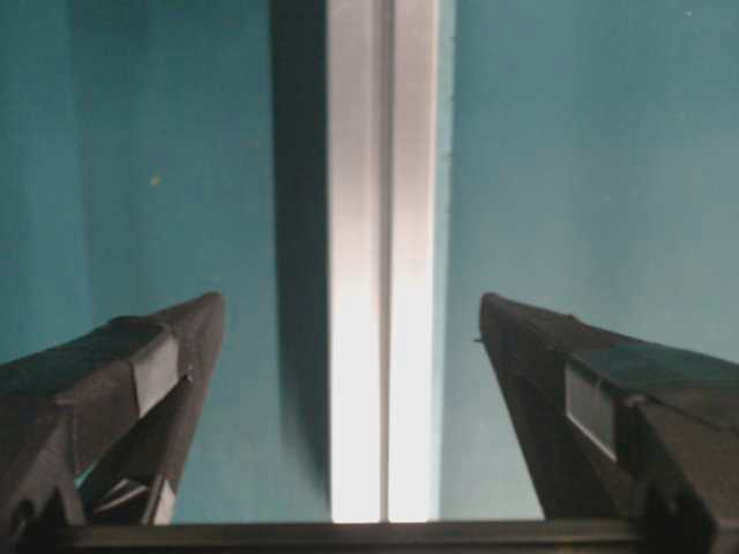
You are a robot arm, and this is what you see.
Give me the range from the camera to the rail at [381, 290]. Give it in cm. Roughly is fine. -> 24
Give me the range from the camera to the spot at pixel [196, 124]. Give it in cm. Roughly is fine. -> 27
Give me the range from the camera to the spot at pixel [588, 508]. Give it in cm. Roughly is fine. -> 12
